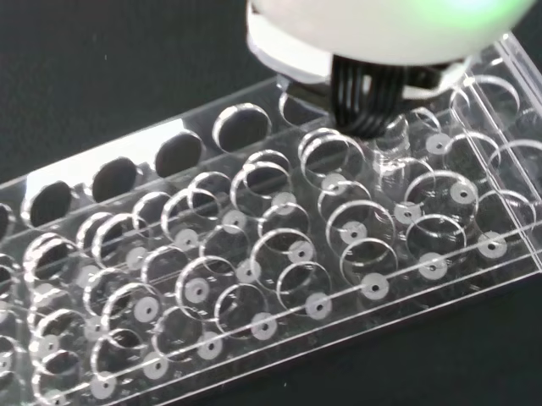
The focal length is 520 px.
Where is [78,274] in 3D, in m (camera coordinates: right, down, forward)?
(-0.089, 0.032, 0.237)

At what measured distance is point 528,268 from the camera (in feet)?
0.65

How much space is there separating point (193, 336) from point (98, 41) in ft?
0.61

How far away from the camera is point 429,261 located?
208 mm

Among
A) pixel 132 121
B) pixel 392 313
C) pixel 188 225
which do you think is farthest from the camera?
pixel 132 121

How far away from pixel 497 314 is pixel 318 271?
70 millimetres

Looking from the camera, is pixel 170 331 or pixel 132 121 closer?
pixel 170 331

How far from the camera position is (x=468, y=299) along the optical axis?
20.1 centimetres

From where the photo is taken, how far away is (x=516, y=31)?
243 millimetres

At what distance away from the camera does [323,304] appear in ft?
0.69

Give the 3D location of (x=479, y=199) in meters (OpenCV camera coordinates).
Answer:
(0.084, -0.002, 0.213)

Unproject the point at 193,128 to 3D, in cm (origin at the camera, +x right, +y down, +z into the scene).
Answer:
(-2.8, -2.6, 17.9)

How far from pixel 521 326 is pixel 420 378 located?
0.04 metres

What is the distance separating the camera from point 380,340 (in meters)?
0.20

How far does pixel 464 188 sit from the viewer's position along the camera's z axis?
0.22m

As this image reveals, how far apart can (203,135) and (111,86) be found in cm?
13.2

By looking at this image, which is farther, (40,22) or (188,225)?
(40,22)

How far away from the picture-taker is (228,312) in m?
0.22

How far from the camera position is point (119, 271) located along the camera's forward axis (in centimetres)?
23.4

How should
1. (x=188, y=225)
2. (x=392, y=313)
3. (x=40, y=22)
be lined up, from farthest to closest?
(x=40, y=22), (x=188, y=225), (x=392, y=313)

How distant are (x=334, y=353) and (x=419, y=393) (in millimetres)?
34

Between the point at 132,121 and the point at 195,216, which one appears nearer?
the point at 195,216
